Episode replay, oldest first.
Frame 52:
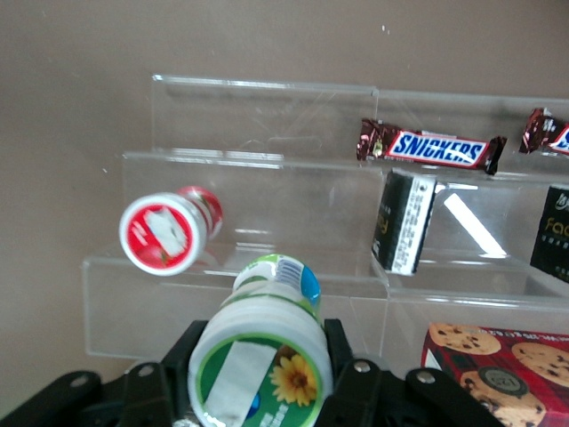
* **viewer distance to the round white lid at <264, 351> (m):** 0.12
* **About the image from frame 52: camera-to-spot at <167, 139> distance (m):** 0.39
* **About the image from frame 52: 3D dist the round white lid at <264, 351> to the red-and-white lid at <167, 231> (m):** 0.13
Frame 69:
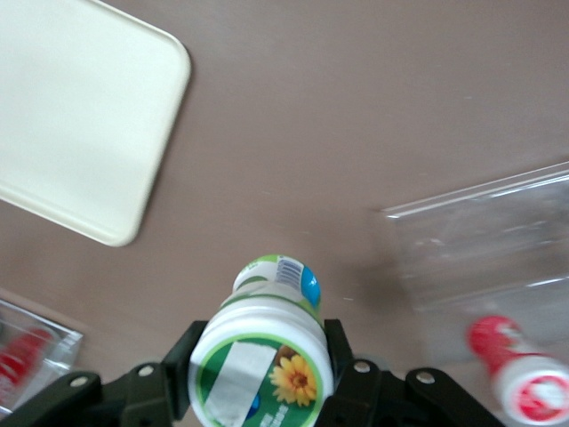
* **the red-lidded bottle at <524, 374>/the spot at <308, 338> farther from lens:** red-lidded bottle at <524, 374>
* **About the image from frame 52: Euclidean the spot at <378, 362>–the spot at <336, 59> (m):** 0.30
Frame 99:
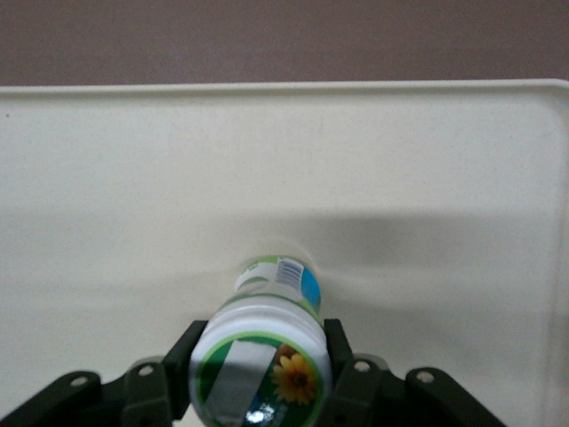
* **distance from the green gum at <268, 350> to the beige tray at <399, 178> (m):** 0.12
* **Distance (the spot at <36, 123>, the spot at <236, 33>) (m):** 0.13
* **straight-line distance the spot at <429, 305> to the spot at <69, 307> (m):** 0.22
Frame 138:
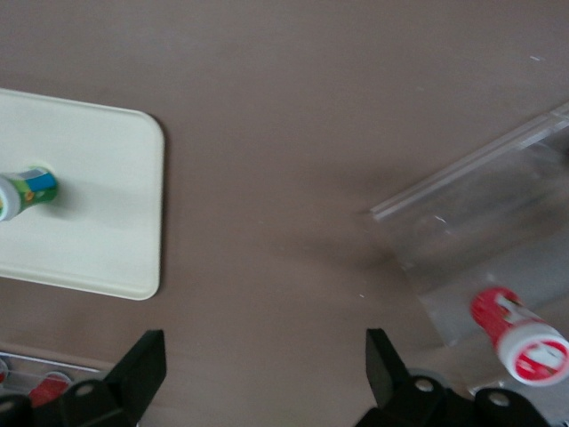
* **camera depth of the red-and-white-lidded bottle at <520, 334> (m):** 0.30
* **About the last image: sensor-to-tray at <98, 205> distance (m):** 0.46
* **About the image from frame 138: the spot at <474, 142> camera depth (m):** 0.41
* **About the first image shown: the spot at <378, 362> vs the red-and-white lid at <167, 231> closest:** red-and-white lid at <167, 231>
